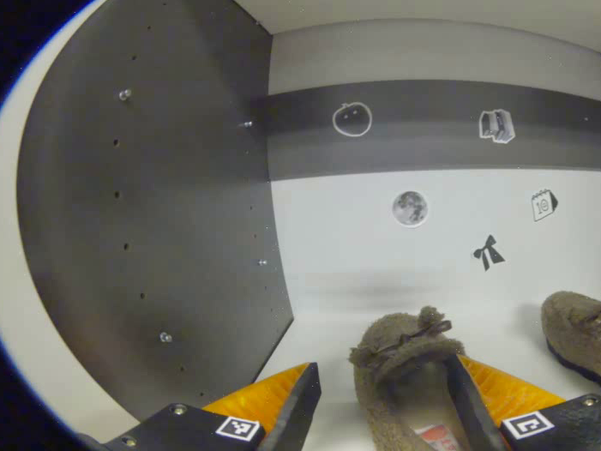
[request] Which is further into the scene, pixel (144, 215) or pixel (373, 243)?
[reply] pixel (373, 243)
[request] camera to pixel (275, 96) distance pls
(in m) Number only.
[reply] 0.245
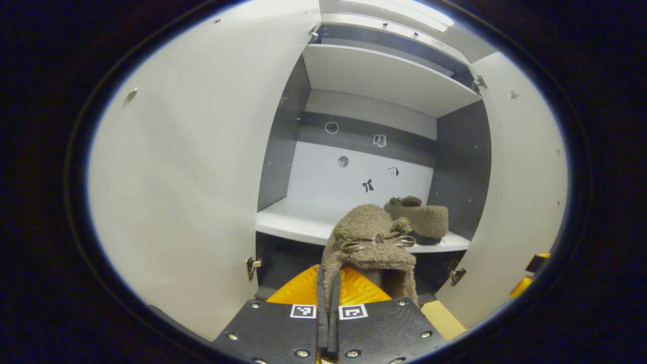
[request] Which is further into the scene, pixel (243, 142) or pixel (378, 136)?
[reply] pixel (378, 136)
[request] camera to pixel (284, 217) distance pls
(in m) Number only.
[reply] 0.334
